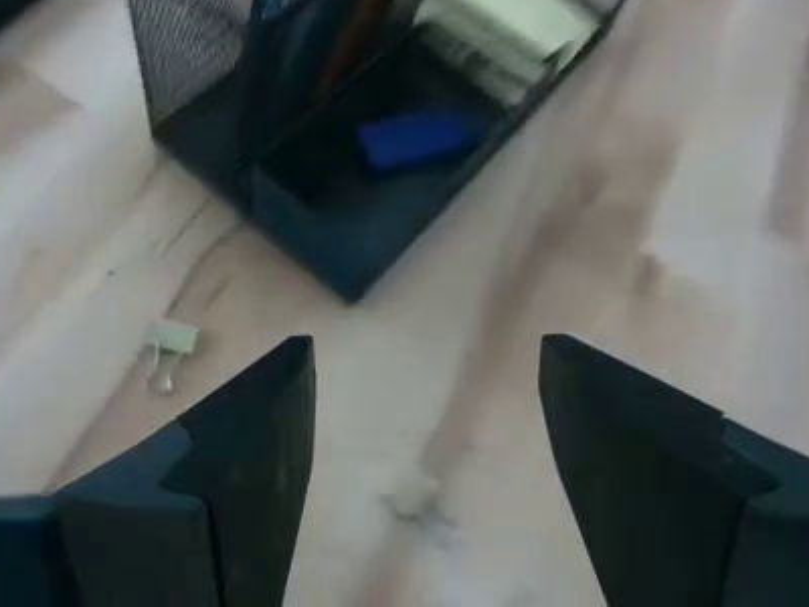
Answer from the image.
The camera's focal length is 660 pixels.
Prompt: fingers to the small blue block how far
(in millimetres) Use a full sentence.
Response: The small blue block is located 173 mm from the end effector's fingertips.

Prompt: Up or down in the image to point at the organizer at (253, 114)? Use a full sentence.
Response: To point right at the organizer at (253, 114), the image-frame shift for the gripper is up.

Prompt: Along the gripper's forward direction, how far do the fingertips have left to the organizer at (253, 114)? (in millimetres) Use a full sentence.
Response: The approach-axis offset between the TCP and the organizer at (253, 114) is 136 mm.

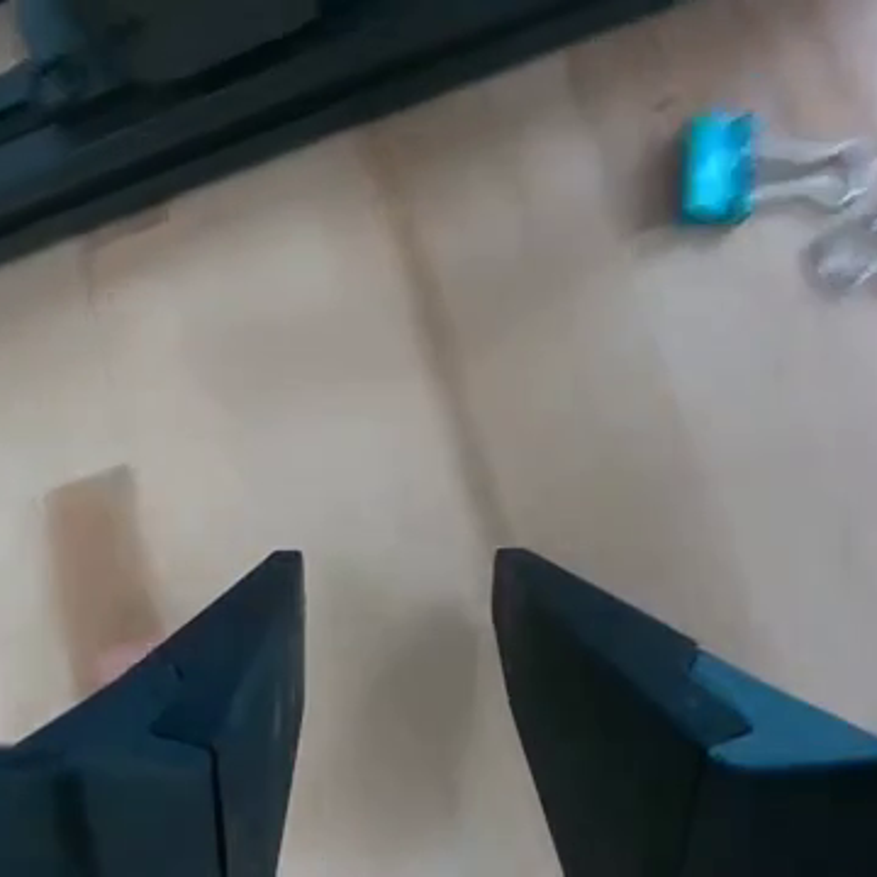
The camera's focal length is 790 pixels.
Prompt: fingers to the blue binder clip at (736, 154) how far
(in millimetres) Use a full sentence.
Response: The blue binder clip at (736, 154) is located 80 mm from the end effector's fingertips.

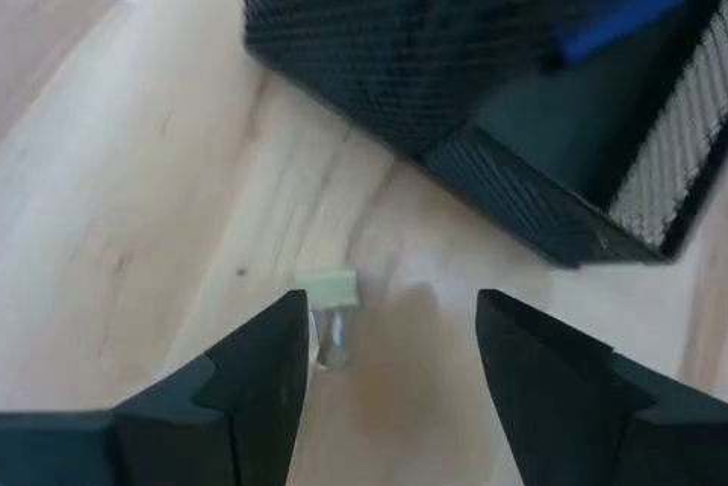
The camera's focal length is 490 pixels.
Prompt: fingers to the organizer at (551, 70) how far
(in millimetres) Use a full sentence.
Response: The organizer at (551, 70) is located 82 mm from the end effector's fingertips.

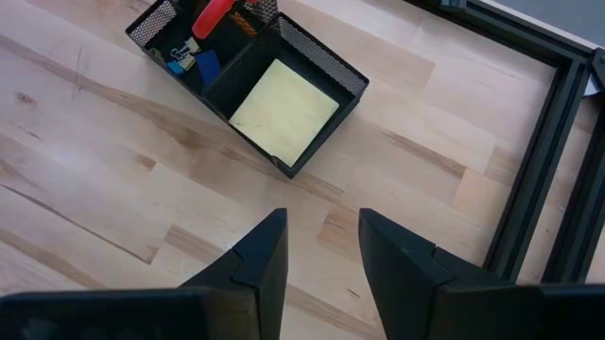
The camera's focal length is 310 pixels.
Prompt: fingers to the organizer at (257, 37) how far
(in millimetres) Use a full sentence.
Response: The organizer is located 221 mm from the end effector's fingertips.

